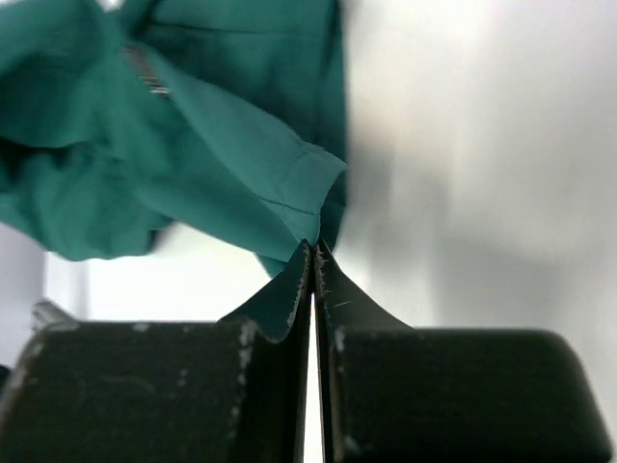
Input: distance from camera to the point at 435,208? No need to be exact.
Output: 8 in.
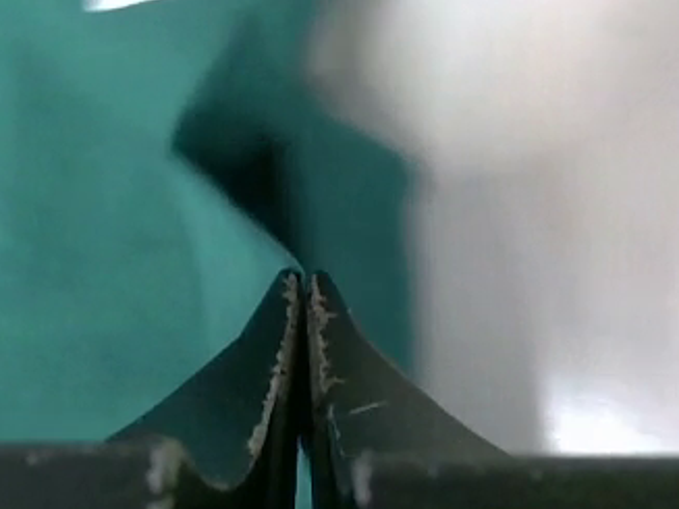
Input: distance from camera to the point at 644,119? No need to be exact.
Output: 6 in.
